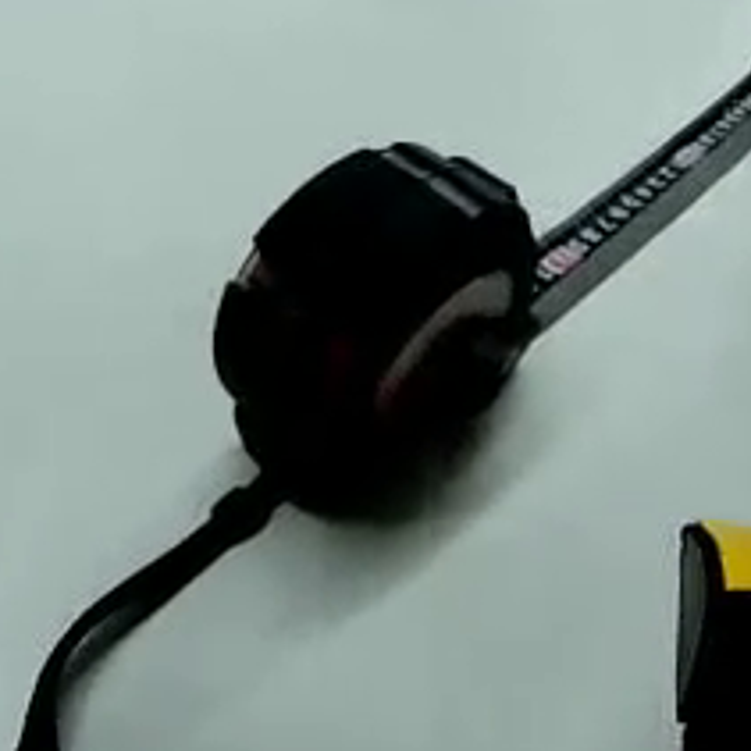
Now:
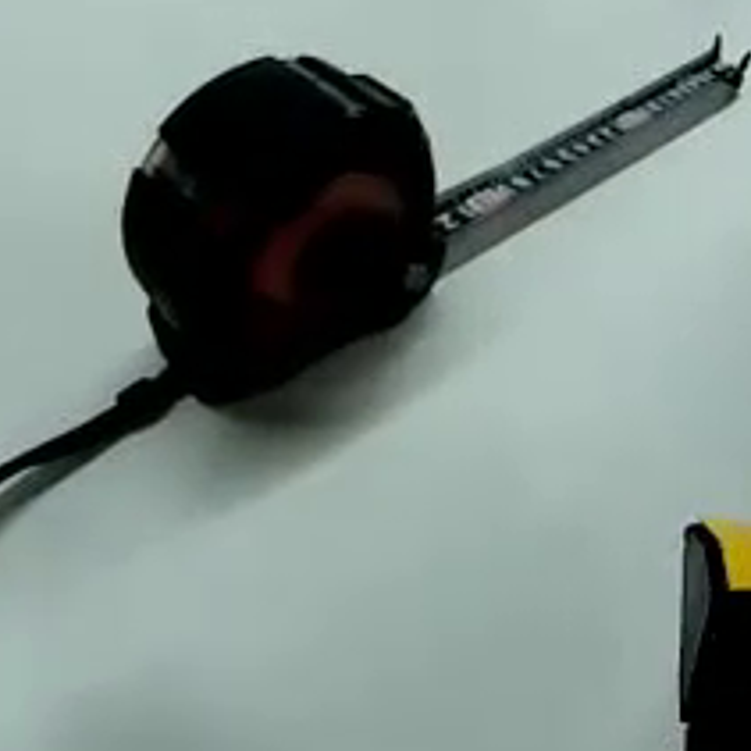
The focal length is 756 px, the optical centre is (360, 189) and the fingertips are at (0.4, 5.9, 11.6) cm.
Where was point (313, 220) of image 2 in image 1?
[429, 331]
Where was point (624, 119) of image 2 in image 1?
[681, 156]
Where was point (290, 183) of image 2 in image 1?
[405, 295]
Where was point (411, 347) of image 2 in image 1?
[505, 425]
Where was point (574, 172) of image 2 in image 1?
[641, 219]
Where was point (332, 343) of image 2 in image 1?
[432, 436]
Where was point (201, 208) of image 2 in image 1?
[310, 328]
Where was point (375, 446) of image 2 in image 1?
[483, 538]
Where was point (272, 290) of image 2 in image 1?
[388, 404]
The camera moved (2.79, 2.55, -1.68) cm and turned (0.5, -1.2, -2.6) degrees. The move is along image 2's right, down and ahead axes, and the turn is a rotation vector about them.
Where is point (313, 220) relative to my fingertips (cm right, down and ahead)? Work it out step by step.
Match in image 1: (429, 331)
Lens distortion: small
Without the rotation = (429, 331) rotated by (-0.5, 1.2, 2.6) degrees = (438, 341)
Shift in x = 438 - 313 = 125 px
Pixels from centre = 438 - 360 = 78 px
Depth = (focal length * move right - pixels from centre * move ahead) / shift = (756 * 2.79 - 78 * (-1.68)) / 125 = (2109.24 - (-131.04)) / 125 = 2240.28 / 125 = 17.9 cm
Right of the camera = (x - centre x) * depth / focal length = (313 - 360) * 17.9 / 756 = -1.1 cm
Down from the camera = (y - centre y) * depth / focal length = (220 - 189) * 17.9 / 756 = 0.7 cm
Offset = (right, down, depth) - fingertips = (-1.1, 0.7, 17.9) - (0.4, 5.9, 11.6) = (-1.5, -5.2, 6.3) cm
Between the fingers? no
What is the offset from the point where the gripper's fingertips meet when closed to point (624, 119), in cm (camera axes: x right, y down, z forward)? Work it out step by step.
Match in image 1: (681, 156)
Lens distortion: too large to triangulate
Estimated depth ≈ 32.6 cm
Right of the camera ≈ 12.0 cm
Down from the camera ≈ -3.2 cm
Offset = (right, down, depth) - fingertips = (12.0, -3.2, 32.6) - (0.4, 5.9, 11.6) = (11.6, -9.1, 21.0) cm
Between the fingers? no
